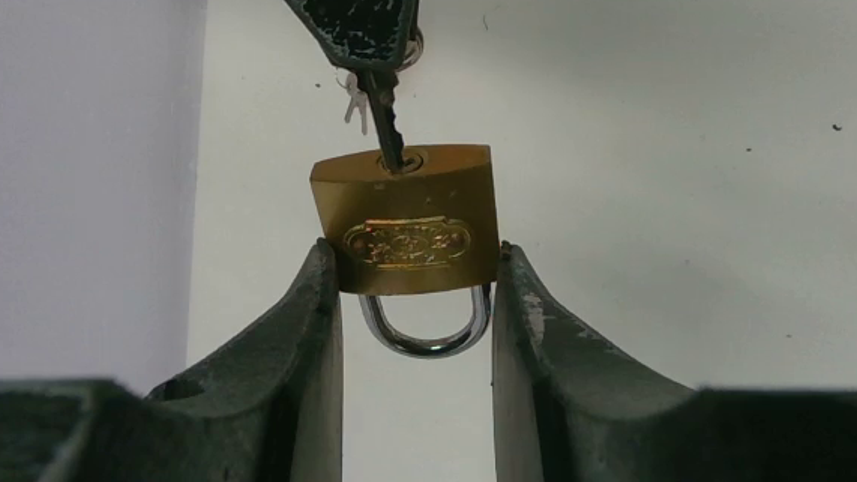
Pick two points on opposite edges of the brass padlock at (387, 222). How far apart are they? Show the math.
True span ≈ 3.6 cm
Edges: (323, 229), (495, 212)
Span in the image = √((495 - 323)² + (229 - 212)²) = 173 px
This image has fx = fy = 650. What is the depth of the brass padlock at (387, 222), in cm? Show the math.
Depth = focal length · true span / span in the image = 650 · 3.6 / 173 = 13.5 cm
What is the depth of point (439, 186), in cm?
12.9
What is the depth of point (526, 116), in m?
0.403
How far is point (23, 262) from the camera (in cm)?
66.3
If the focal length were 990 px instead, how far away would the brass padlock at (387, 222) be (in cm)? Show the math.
Depth = focal length · true span / span in the image = 990 · 3.6 / 173 = 20.6 cm
